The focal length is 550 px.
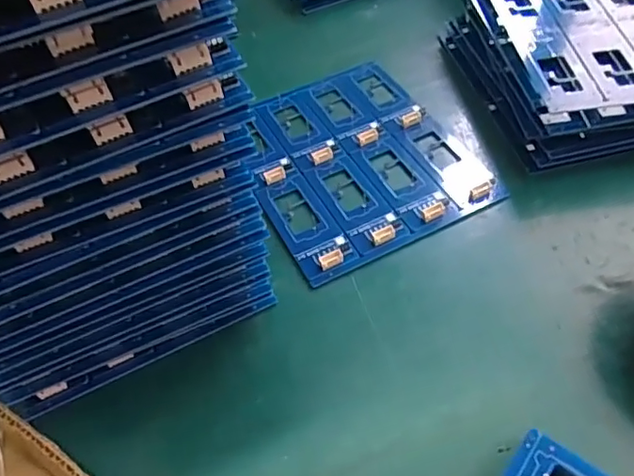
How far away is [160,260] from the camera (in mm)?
287

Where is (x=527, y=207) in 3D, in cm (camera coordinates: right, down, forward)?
(15.2, -2.2, 39.9)

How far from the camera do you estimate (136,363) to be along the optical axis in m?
0.339

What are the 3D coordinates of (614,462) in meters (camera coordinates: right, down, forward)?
(0.157, 0.118, 0.290)

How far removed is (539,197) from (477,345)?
13.8 cm

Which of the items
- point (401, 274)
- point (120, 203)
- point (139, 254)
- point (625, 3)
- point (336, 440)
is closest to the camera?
point (120, 203)

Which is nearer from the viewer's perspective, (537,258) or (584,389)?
(584,389)

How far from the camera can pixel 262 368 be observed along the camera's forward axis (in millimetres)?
336

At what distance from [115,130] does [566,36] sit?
348mm

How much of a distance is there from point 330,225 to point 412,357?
113 millimetres

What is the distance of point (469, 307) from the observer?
0.347 metres

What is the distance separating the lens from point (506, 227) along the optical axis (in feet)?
1.263

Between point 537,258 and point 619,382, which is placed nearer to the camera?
point 619,382

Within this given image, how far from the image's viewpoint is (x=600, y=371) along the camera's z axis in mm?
321

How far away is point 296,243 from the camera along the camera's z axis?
38.5 centimetres

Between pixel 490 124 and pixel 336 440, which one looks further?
pixel 490 124

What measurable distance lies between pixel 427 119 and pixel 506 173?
7.9 cm

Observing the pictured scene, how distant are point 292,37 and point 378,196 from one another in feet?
0.754

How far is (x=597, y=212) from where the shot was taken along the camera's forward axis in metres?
0.394

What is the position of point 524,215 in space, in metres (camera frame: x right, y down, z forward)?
(0.149, -0.016, 0.394)

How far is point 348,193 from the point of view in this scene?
1.352 feet

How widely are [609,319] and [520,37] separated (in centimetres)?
22.1

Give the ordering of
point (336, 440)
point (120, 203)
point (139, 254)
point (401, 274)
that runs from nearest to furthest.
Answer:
1. point (120, 203)
2. point (139, 254)
3. point (336, 440)
4. point (401, 274)
